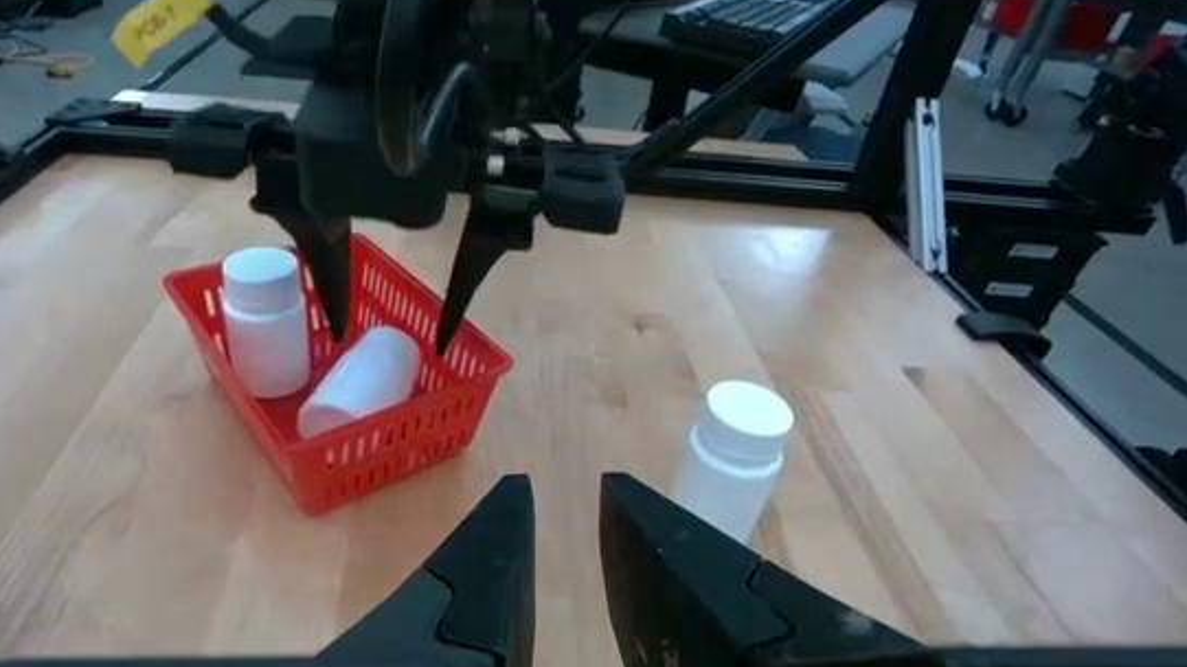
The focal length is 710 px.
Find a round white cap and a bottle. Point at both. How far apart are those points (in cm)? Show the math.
Round white cap: at (744, 417), depth ≈ 28.6 cm
Bottle: at (731, 470), depth ≈ 28.6 cm
Offset across the image ≈ 2.2 cm
Depth offset = 28.6 − 28.6 = 0.0 cm
Distance = √(offset across the image² + depth offset²) = √(2.2² + 0.0²) = 2.2 cm
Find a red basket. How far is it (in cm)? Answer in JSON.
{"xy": [336, 466], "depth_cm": 30.4}
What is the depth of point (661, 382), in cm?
42.0
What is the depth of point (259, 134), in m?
0.287
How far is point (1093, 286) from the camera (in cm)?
234.1
